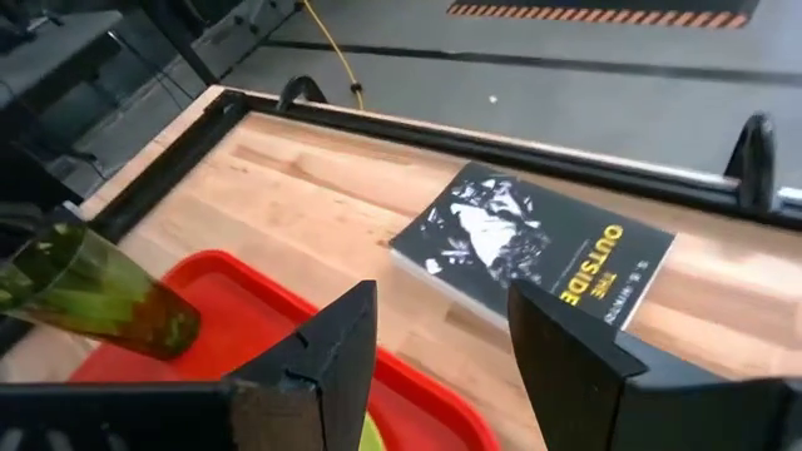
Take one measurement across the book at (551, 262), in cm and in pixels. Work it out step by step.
Actual size ≈ 21.1 cm
Endpoints: (420, 215), (643, 296)
Size in the image = √((643 − 420)² + (296 − 215)²) = 237 px
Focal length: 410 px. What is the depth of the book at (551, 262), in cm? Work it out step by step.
Depth = focal length × actual size ÷ size in the image = 410 × 21.1 ÷ 237 = 36.5 cm
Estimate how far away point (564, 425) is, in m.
0.076
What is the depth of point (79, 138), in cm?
293.1
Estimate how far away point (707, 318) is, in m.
0.303
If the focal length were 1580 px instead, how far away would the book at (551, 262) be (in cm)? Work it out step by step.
Depth = focal length × actual size ÷ size in the image = 1580 × 21.1 ÷ 237 = 140.7 cm
